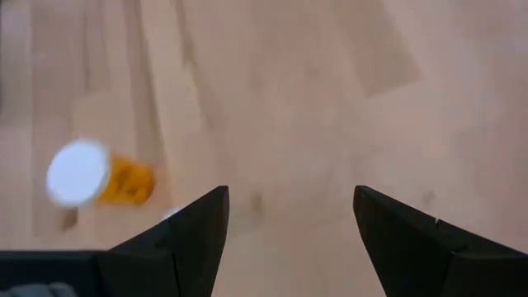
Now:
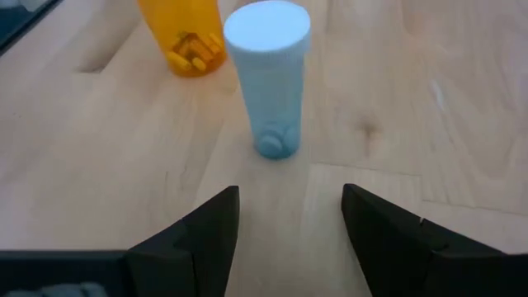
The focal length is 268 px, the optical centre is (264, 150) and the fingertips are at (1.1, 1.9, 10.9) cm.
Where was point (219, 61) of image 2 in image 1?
[152, 185]
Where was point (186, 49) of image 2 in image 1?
[126, 186]
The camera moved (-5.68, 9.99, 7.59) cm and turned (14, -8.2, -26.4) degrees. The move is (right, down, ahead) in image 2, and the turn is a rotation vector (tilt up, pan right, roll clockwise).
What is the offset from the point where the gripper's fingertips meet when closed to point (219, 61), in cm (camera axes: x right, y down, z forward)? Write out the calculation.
Match in image 1: (152, 185)
Lens distortion: small
Corrected for the turn = (152, 185) rotated by (-14, 8.2, 26.4) degrees = (172, 203)
Parallax in y = 203 - 61 = 142 px
Pixels from centre = 203 - 150 = 53 px
Depth = (focal length * move down - pixels from centre * move ahead) / parallax = (268 * 9.99 - 53 * 7.59) / 142 = (2677.32 - 402.27) / 142 = 2275.05 / 142 = 16.0 cm
Right of the camera = (x - centre x) * depth / focal length = (219 - 264) * 16.0 / 268 = -2.7 cm
Down from the camera = (y - centre y) * depth / focal length = (61 - 150) * 16.0 / 268 = -5.3 cm
From the fingertips = (right, down, depth) - fingertips = (-2.7, -5.3, 16.0) - (1.1, 1.9, 10.9) = (-3.8, -7.2, 5.1) cm
Would closing now pinch that exact spot? no
